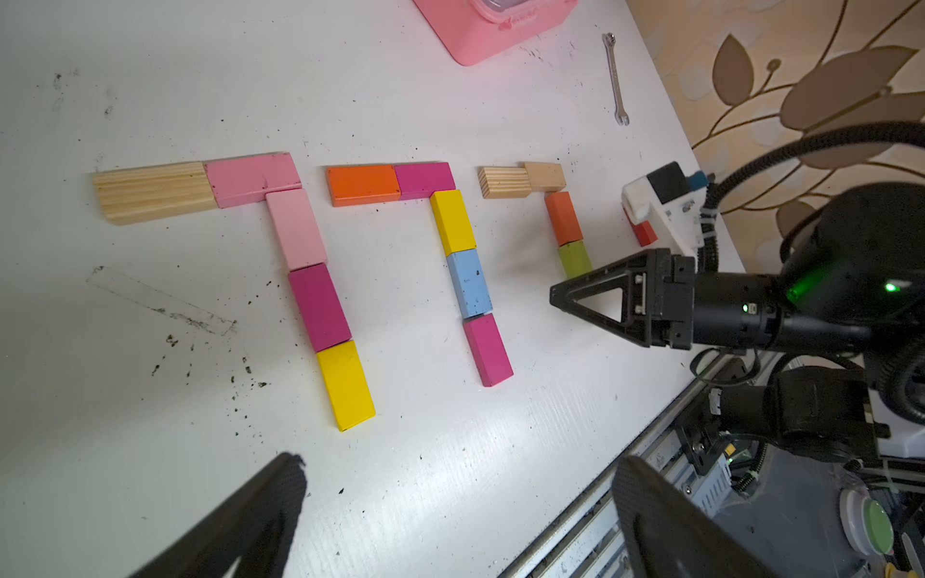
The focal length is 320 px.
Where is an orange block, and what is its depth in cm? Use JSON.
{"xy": [361, 185], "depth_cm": 28.5}
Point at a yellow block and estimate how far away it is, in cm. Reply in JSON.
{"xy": [342, 370], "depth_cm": 24.5}
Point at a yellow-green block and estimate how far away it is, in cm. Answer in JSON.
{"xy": [573, 254], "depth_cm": 39.1}
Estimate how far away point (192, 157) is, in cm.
24.7
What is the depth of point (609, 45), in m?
0.548
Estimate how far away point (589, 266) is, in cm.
40.0
